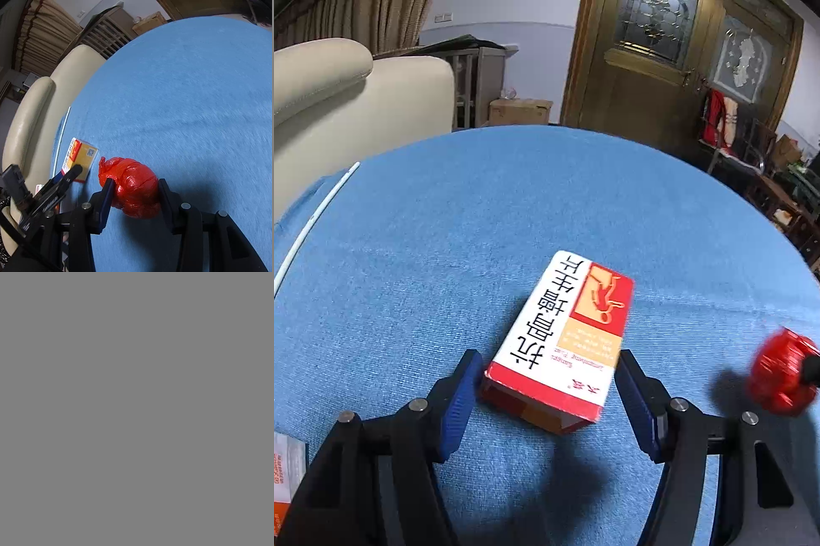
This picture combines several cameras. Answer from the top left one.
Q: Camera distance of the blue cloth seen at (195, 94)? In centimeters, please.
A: 15.3 centimeters
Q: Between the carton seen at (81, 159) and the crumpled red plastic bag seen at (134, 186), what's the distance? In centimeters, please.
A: 17.0 centimeters
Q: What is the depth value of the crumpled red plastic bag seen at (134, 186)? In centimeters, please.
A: 9.3 centimeters
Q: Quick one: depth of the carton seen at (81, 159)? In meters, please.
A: 0.228 meters
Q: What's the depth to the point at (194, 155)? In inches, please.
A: 5.0 inches
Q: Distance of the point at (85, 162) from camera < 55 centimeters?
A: yes
